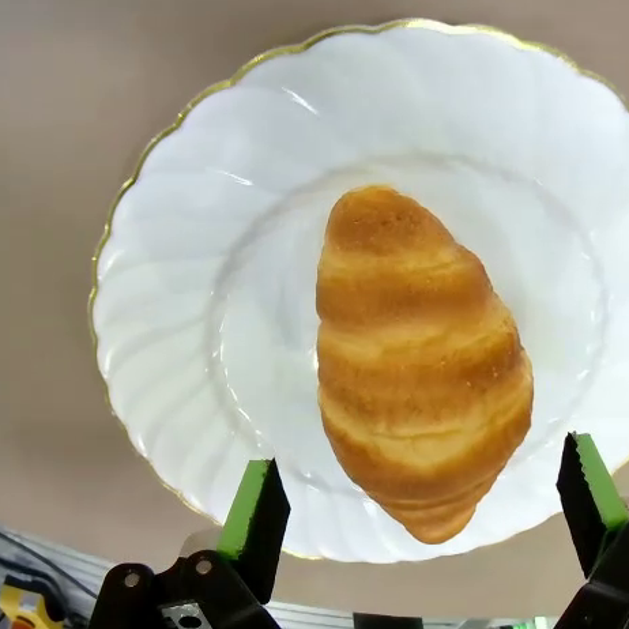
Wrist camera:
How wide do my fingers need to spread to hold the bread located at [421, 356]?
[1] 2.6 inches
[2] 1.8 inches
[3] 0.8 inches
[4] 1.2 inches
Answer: [1] 2.6 inches
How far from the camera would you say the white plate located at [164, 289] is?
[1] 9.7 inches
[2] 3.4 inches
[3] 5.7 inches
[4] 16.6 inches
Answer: [3] 5.7 inches
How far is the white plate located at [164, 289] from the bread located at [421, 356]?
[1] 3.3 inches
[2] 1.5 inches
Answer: [1] 3.3 inches
